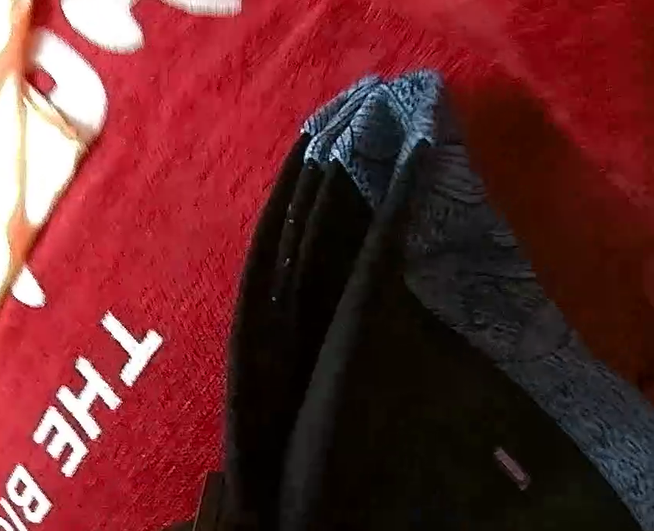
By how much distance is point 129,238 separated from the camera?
188mm

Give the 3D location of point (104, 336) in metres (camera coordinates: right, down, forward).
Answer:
(-0.095, 0.028, 0.188)

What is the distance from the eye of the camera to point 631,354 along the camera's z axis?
5.45 inches

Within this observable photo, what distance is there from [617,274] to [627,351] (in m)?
0.026

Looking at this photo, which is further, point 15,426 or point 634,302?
point 15,426

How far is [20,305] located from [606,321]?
0.252 metres

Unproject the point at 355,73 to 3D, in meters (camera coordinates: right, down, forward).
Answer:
(0.012, -0.070, 0.164)

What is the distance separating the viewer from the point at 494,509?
134mm

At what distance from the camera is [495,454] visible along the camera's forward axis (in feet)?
0.454

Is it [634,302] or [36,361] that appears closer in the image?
[634,302]

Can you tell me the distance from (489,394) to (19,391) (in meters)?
0.216

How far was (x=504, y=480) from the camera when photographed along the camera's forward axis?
13.6 centimetres

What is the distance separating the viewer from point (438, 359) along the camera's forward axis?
14.2 centimetres

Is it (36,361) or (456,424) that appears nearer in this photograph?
(456,424)

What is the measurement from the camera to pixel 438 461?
5.40 inches

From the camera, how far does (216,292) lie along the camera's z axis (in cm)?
17.5
